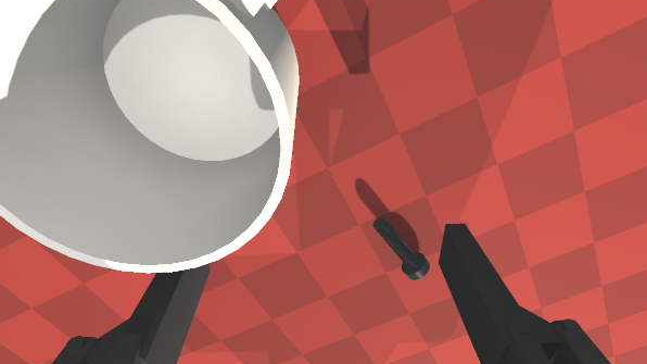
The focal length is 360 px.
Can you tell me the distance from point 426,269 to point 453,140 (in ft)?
0.240

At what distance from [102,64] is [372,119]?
11.9cm

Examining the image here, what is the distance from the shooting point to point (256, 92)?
0.526 ft

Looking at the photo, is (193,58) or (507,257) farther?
(507,257)

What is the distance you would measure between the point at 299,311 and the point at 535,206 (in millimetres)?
154

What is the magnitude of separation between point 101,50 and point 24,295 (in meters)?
0.162

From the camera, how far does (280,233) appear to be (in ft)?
0.661

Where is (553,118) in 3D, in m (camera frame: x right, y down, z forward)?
(0.113, -0.032, 0.175)

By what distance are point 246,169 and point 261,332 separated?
133 millimetres

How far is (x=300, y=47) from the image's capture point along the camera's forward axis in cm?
15.6

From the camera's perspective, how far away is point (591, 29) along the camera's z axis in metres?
0.157

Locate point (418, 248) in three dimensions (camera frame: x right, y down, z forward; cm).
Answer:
(5.6, 3.9, 21.0)

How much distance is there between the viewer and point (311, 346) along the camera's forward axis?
0.808ft

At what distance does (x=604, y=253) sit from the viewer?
218mm

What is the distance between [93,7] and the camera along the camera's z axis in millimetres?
128

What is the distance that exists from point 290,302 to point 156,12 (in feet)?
0.560

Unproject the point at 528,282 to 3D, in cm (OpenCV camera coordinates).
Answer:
(13.0, 6.4, 22.7)

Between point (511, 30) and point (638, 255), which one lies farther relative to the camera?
point (638, 255)

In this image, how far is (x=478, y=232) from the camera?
207 mm

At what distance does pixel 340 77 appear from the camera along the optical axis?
0.534ft
